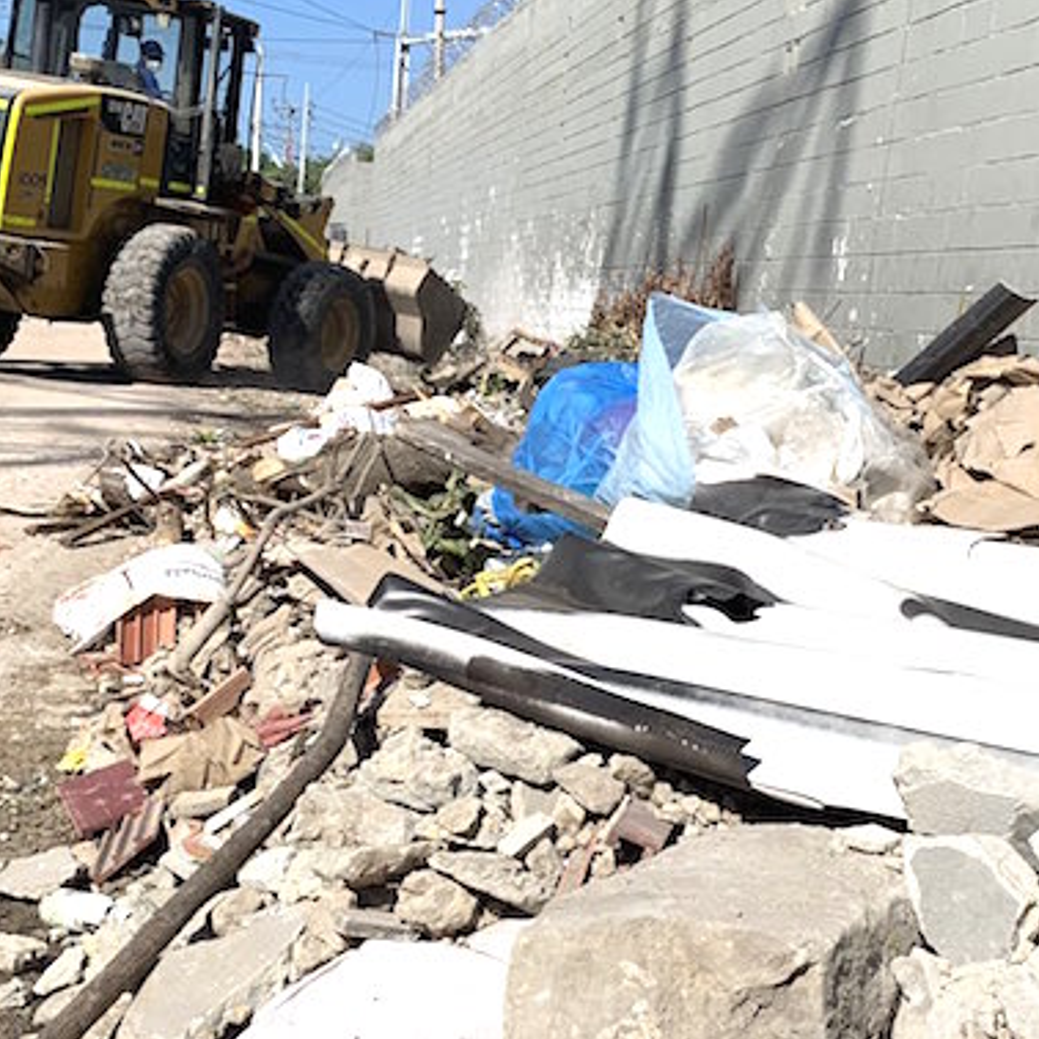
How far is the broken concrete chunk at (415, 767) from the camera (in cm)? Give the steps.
Endpoints: (378, 749), (468, 795)
True span ≈ 22.8 cm
Apparent span = √((468 − 378)² + (795 − 749)²) = 101 px
Focal length ≈ 1780 px
Distance from the camera = focal length × true span / apparent span = 1780 × 22.8 / 101 = 401.8 cm
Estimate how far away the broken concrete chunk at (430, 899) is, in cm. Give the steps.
Endpoints: (393, 903), (478, 903)
True span ≈ 16.8 cm
Apparent span = 478 − 393 = 85 px
Distance from the camera = focal length × true span / apparent span = 1780 × 16.8 / 85 = 351.8 cm
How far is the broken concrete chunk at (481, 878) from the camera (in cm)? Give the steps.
Endpoints: (437, 851), (541, 909)
True span ≈ 24.0 cm
Apparent span = √((541 − 437)² + (909 − 851)²) = 119 px
Distance from the camera = focal length × true span / apparent span = 1780 × 24.0 / 119 = 359.0 cm
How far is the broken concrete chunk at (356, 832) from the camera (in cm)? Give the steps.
Endpoints: (291, 842), (423, 843)
True span ≈ 28.4 cm
Apparent span = √((423 − 291)² + (843 − 842)²) = 132 px
Distance from the camera = focal length × true span / apparent span = 1780 × 28.4 / 132 = 383.0 cm
